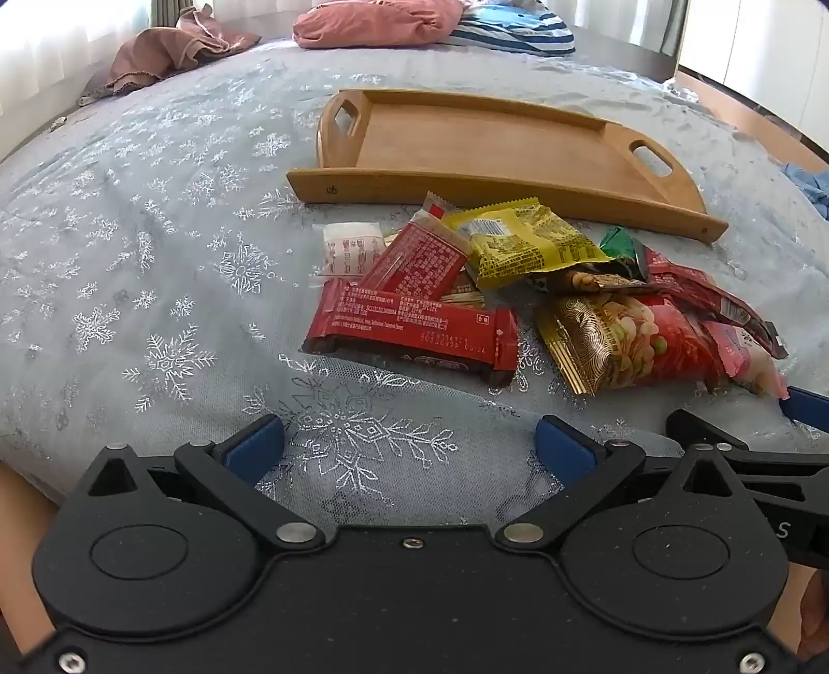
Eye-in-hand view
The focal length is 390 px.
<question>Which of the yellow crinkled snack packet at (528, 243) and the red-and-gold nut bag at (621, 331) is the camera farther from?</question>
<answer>The yellow crinkled snack packet.</answer>
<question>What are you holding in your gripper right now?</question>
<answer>Nothing, the jaws are empty.</answer>
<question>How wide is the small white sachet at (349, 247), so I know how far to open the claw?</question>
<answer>About 3.1 cm.</answer>
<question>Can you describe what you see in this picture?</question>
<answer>My open gripper is in front of a pile of colourful wrapped snacks and a wooden tray on a grey cloth with silvery snowflakes, with some fabric items and a pink bundle in the background.</answer>
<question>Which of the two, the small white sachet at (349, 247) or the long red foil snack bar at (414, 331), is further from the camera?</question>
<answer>The small white sachet.</answer>
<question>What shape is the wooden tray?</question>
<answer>It is a long rectangle with raised ends that have cut-out handles.</answer>
